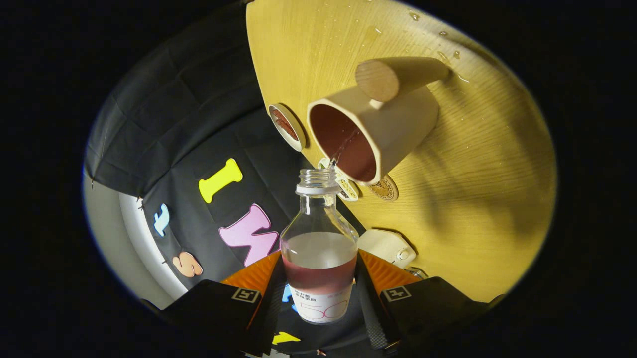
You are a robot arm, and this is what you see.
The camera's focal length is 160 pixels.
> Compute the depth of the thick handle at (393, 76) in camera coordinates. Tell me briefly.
The thick handle at (393, 76) appears at a camera distance of 48 millimeters.
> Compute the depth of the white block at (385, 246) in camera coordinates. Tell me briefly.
The white block at (385, 246) appears at a camera distance of 363 millimeters.
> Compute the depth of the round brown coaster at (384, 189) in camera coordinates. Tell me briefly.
The round brown coaster at (384, 189) appears at a camera distance of 325 millimeters.
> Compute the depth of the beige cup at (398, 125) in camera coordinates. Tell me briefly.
The beige cup at (398, 125) appears at a camera distance of 98 millimeters.
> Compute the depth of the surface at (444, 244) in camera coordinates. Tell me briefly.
The surface at (444, 244) appears at a camera distance of 264 millimeters.
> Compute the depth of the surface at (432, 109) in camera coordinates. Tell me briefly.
The surface at (432, 109) appears at a camera distance of 113 millimeters.
